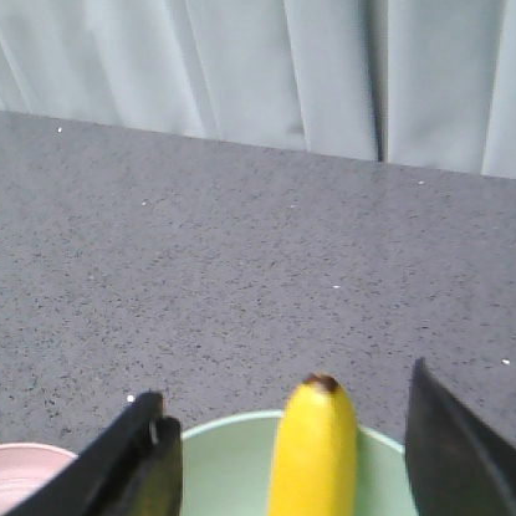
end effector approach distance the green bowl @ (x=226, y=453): 0.166 m
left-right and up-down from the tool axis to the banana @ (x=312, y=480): Right: 0.008 m / down: 0.062 m
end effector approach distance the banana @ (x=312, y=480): 0.061 m
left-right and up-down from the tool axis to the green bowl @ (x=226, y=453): Left: 0.030 m / down: 0.133 m
